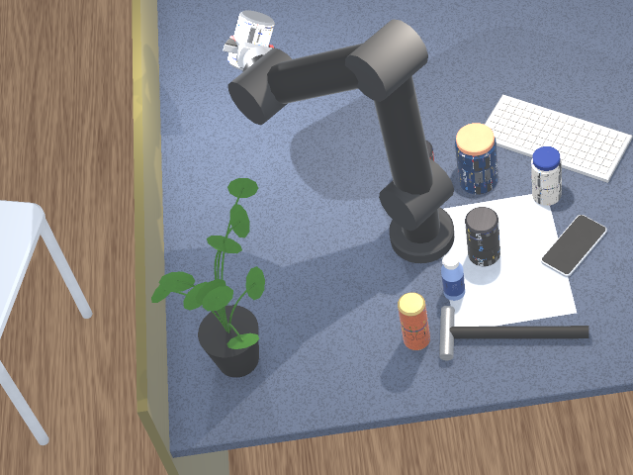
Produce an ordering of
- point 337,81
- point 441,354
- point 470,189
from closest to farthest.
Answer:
1. point 337,81
2. point 441,354
3. point 470,189

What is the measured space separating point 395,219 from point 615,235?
17.81 inches

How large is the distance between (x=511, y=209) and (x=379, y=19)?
0.643 metres

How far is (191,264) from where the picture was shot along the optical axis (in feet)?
9.641

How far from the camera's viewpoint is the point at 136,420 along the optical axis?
3.530m

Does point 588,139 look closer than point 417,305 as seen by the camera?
No

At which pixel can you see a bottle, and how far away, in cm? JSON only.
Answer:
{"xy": [452, 277], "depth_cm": 273.0}

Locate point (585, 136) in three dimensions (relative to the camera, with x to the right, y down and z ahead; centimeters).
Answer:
(57.1, -21.5, 297.0)

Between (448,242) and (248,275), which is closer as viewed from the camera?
(248,275)

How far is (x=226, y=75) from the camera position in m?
3.243

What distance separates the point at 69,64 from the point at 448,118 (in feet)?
5.381

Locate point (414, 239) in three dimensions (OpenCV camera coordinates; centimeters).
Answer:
(20.0, 0.5, 283.9)

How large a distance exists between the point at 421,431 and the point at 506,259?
0.719 meters

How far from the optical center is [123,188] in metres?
3.983

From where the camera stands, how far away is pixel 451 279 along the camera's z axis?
8.969ft

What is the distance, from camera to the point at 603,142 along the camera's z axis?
2956 mm

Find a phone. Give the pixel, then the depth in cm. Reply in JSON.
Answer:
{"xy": [574, 245], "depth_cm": 282.1}

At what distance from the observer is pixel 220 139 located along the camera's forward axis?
3132mm

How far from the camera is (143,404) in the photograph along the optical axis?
254.4cm
